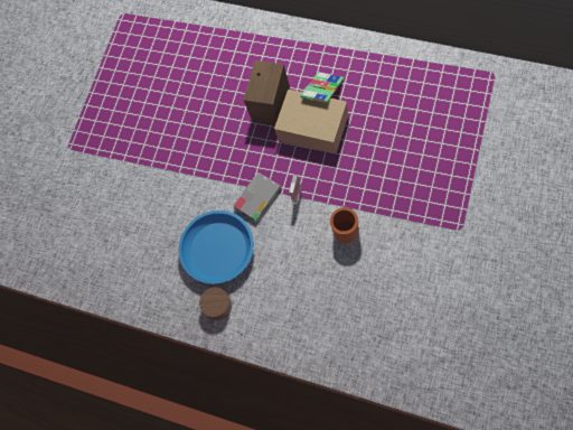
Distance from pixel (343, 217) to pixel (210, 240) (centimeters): 20.9cm
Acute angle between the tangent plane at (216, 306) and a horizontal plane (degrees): 0 deg
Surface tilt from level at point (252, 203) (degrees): 0 deg
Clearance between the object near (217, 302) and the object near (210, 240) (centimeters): 0.7cm
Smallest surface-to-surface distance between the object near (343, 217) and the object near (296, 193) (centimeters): 6.7cm
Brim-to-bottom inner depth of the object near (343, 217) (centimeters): 4.6cm
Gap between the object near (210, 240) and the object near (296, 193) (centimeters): 7.8cm
